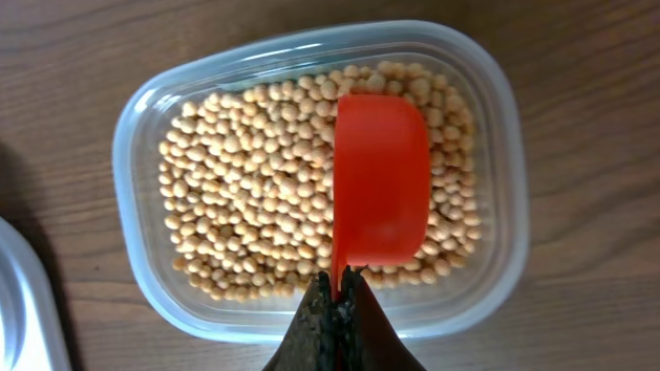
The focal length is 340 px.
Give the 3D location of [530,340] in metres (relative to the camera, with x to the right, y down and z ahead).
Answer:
(0.114, 0.088, 0.193)

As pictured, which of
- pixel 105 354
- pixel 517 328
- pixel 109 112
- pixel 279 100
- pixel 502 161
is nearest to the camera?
pixel 502 161

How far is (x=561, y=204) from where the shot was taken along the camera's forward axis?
0.601ft

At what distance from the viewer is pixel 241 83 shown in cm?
14.0

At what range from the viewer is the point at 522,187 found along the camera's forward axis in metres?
0.118

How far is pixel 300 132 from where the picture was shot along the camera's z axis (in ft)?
0.474

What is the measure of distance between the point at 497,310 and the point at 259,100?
174mm

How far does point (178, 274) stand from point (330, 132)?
3.66 inches

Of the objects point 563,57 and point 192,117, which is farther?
point 563,57

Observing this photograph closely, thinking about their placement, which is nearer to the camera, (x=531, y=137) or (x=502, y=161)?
(x=502, y=161)

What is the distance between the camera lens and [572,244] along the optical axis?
0.604ft

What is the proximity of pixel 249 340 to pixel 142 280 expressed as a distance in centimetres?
5.3

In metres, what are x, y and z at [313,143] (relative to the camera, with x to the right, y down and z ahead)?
(-0.007, -0.018, 0.145)

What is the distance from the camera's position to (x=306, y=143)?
145 mm

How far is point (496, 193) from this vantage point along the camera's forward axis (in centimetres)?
12.4

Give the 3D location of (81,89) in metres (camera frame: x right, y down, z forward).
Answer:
(-0.168, -0.065, 0.227)

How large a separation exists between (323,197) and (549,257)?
0.134 metres

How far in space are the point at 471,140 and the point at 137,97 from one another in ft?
0.444

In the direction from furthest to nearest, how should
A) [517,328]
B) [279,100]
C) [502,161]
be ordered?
[517,328] → [279,100] → [502,161]

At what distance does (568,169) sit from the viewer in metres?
0.181

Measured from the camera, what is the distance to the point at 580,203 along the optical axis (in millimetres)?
181

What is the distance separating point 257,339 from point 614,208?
192 mm

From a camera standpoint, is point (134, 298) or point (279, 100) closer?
point (279, 100)
